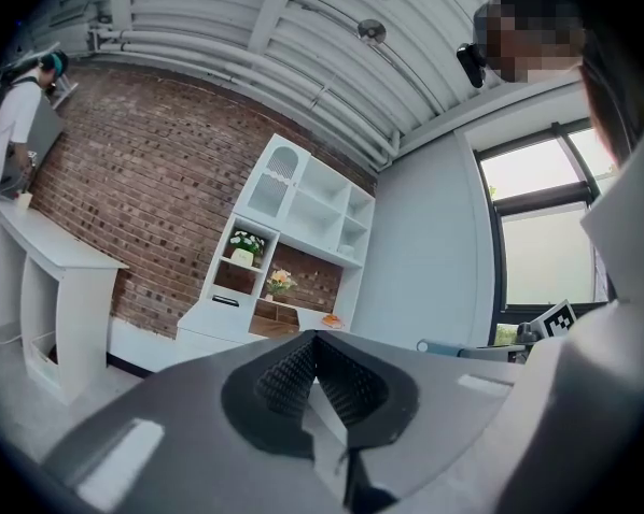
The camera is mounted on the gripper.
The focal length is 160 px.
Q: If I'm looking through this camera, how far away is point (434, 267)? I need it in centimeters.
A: 114.5 cm
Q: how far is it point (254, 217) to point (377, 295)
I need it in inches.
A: 49.7 in
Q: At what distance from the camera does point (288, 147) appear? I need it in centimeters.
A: 99.2 cm
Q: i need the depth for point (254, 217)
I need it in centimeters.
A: 85.8 cm
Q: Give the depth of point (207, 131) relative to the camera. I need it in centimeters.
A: 95.6 cm
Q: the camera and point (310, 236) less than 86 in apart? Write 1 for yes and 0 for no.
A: 1
